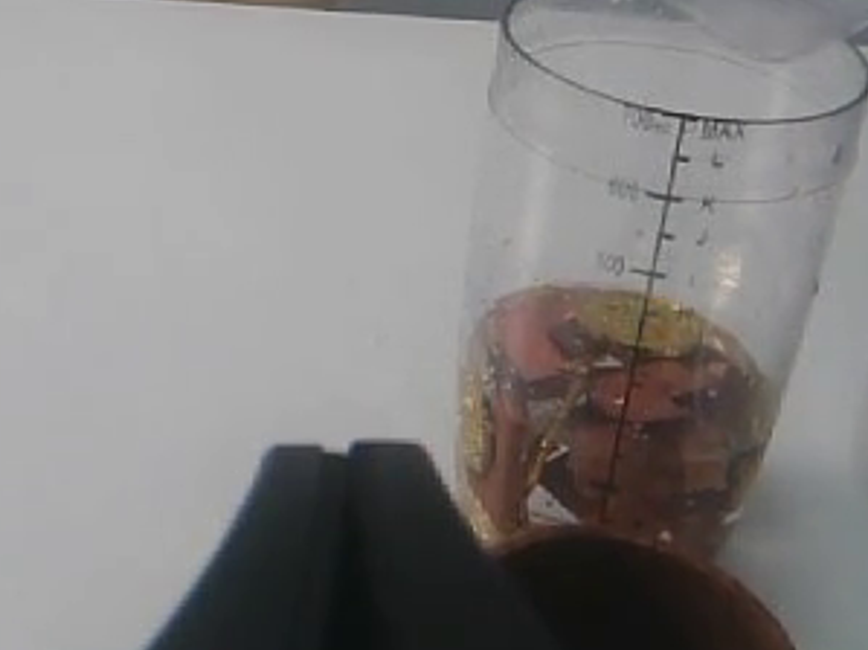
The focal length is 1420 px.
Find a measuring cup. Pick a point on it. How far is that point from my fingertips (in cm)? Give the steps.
Where the fingertips would meet: pixel (340, 524), depth ≈ 12.0 cm
Measuring cup: pixel (663, 169), depth ≈ 30.1 cm
Ahead = object depth - fingertip depth = 30.1 - 12.0 = 18.1 cm
Right of the fingertips ≈ 7.1 cm
Down from the fingertips ≈ -2.6 cm
Distance = √(ahead² + right² + down²) = √(18.1² + 7.1² + (-2.6)²) = 19.6 cm
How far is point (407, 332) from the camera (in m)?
0.487
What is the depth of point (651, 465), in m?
0.342
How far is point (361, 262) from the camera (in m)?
0.525
